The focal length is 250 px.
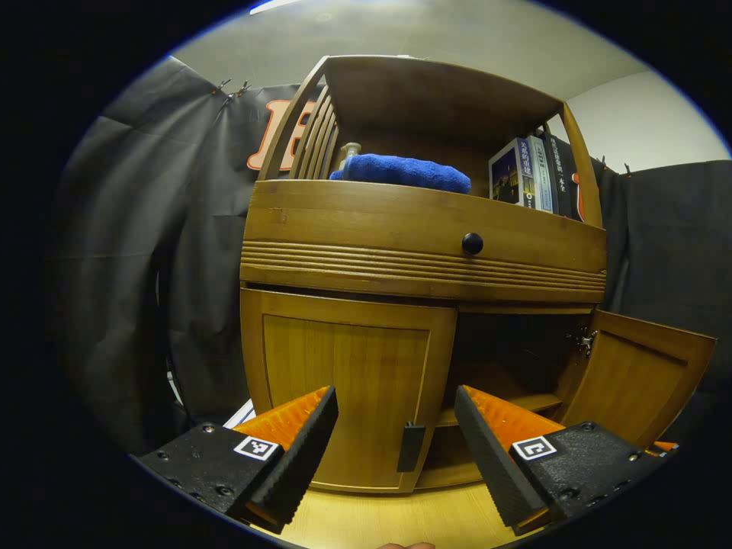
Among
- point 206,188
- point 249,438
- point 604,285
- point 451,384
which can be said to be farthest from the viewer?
point 206,188

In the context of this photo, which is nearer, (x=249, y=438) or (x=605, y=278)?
(x=249, y=438)

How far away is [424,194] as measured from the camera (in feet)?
0.85

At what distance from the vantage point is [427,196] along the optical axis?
0.26 metres

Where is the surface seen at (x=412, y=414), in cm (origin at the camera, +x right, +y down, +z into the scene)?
(5.9, 22.5, 28.8)

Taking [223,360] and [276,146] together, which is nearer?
[276,146]

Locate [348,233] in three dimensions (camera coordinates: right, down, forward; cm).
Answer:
(-2.0, -5.1, 26.6)

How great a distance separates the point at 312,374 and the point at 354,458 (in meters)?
0.21

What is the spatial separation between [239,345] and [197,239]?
0.36 meters

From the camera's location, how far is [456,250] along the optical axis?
0.26 meters

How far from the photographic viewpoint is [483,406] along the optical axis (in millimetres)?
105

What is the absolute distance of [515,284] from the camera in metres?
0.25

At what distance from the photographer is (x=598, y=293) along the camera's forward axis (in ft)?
0.80

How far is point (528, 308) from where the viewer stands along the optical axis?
0.862ft

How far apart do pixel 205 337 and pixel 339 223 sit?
58.8 centimetres

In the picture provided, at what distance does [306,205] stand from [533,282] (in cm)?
29.6

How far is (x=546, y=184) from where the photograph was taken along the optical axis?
0.35m

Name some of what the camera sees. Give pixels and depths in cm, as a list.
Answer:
- black knob (472, 244): 24.7 cm
- blue towel (399, 170): 29.0 cm
- wooden shoe cabinet (422, 251): 26.1 cm
